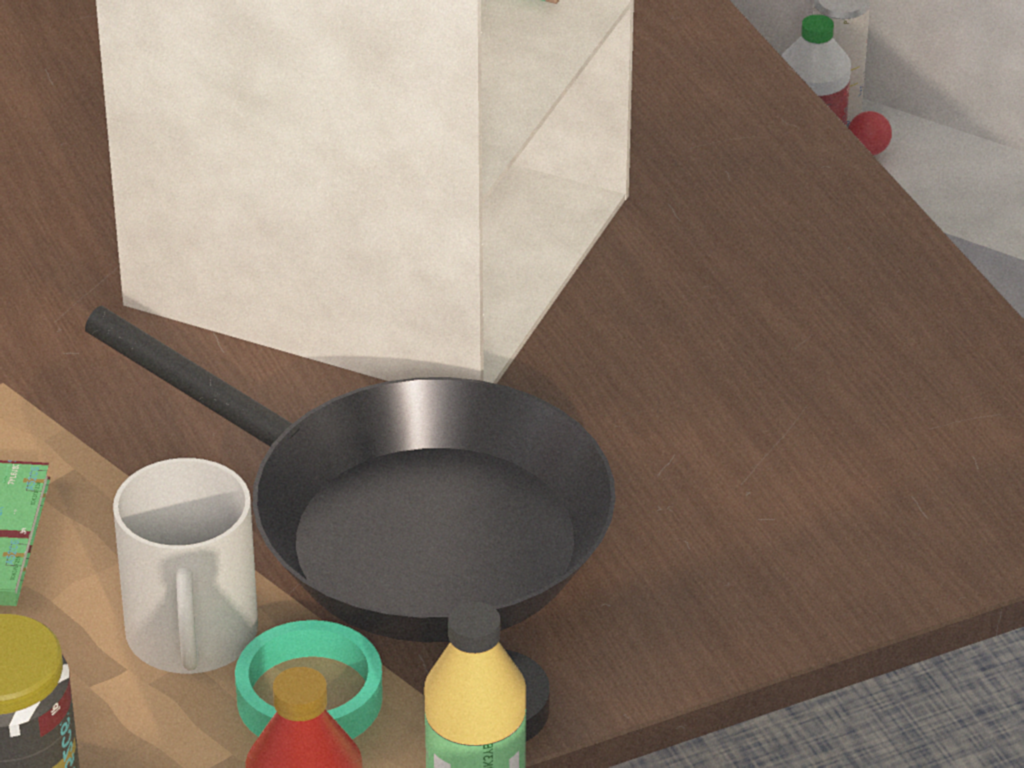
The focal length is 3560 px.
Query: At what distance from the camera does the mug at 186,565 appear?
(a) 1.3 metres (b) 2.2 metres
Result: (b)
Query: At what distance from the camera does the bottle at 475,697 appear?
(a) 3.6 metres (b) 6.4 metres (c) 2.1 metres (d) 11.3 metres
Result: (c)
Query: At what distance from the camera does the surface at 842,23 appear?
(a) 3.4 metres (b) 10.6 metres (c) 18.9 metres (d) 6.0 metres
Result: (a)
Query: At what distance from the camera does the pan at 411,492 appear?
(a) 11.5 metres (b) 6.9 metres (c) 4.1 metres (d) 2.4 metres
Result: (d)
